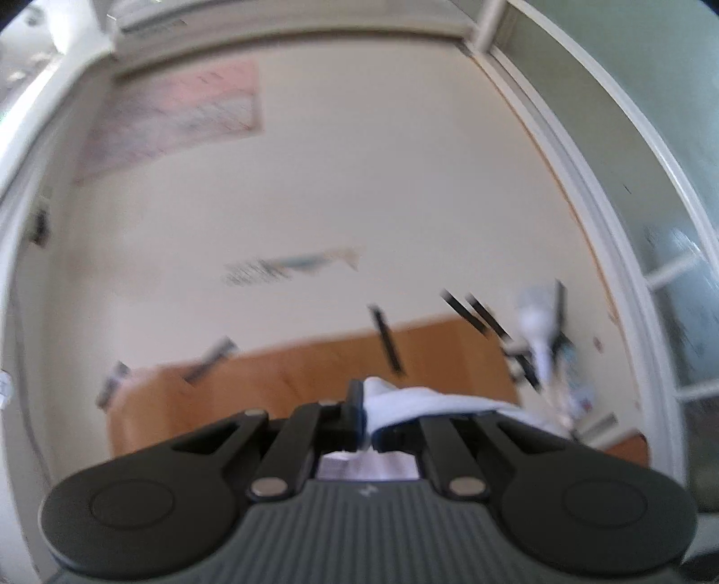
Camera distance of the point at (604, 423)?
565 mm
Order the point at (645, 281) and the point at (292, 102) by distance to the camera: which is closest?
the point at (645, 281)
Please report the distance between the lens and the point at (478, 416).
94 mm
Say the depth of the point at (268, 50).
846 mm
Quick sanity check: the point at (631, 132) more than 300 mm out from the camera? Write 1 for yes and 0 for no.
1
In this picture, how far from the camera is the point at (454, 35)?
957 mm
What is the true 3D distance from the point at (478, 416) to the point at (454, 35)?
1425 mm
